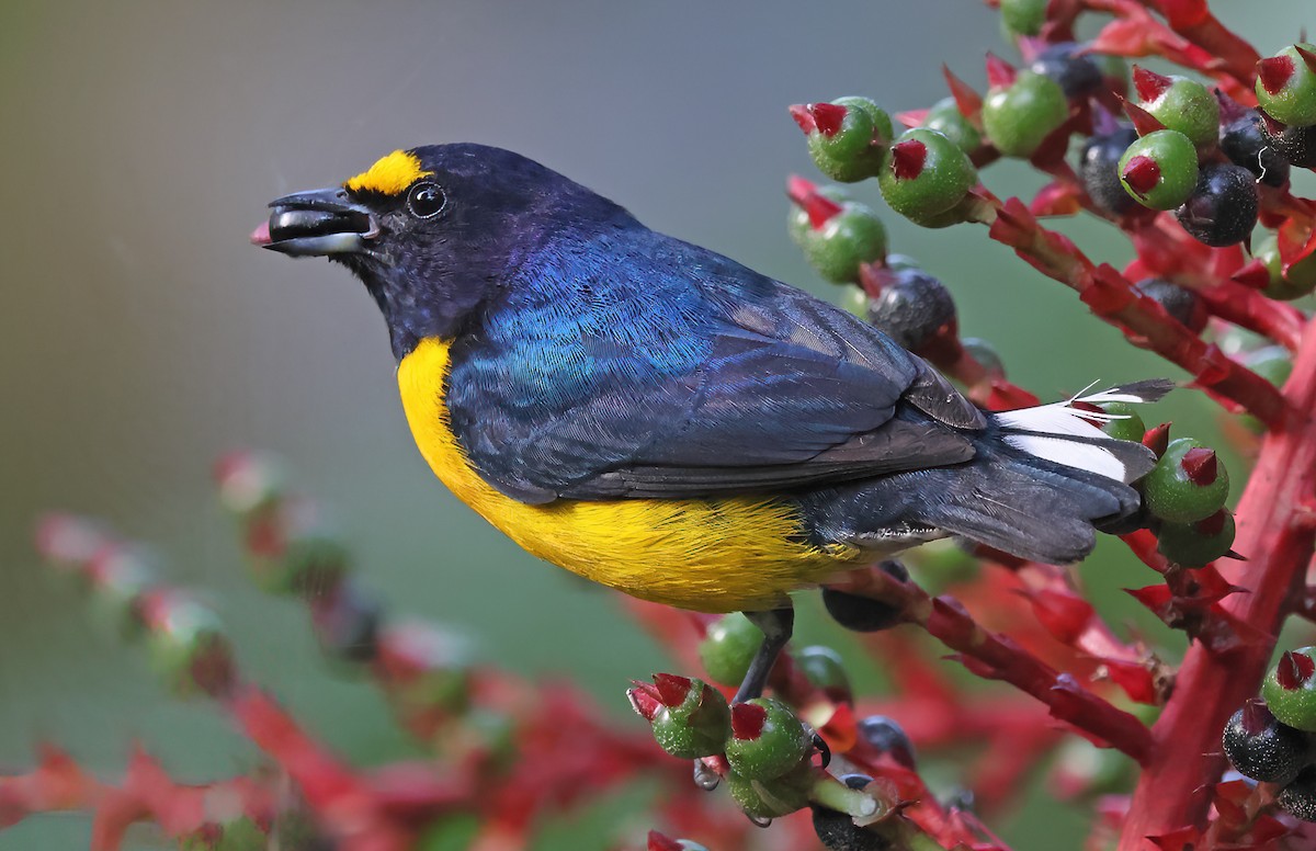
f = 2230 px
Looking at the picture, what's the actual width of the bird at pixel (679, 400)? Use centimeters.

4.3

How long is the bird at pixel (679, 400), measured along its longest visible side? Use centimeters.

11.0

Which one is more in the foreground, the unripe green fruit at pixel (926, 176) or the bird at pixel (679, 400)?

unripe green fruit

